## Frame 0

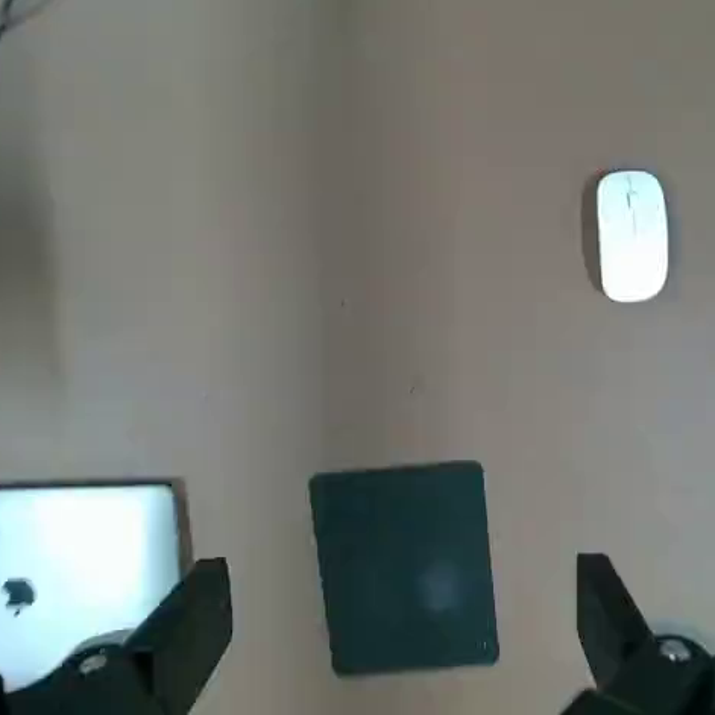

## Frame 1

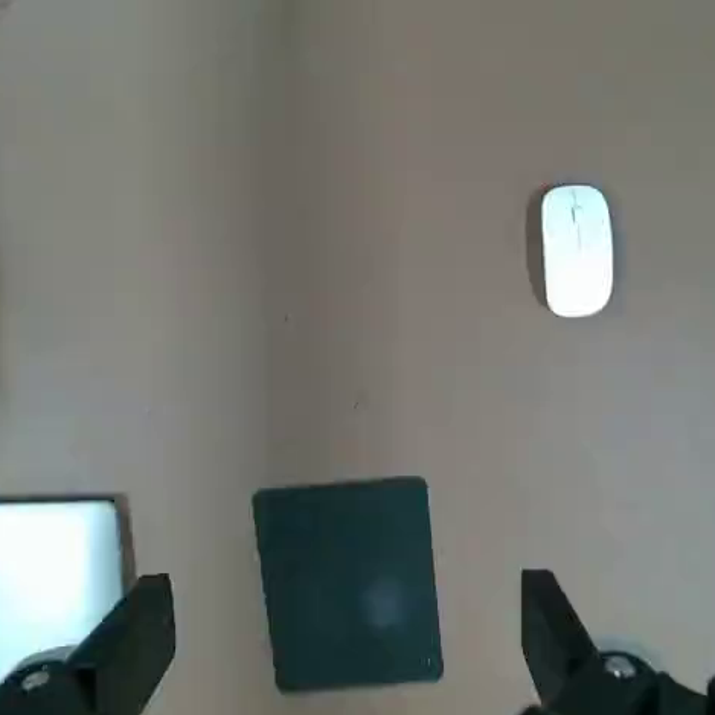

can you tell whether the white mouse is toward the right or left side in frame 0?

Right

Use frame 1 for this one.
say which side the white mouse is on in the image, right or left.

Right

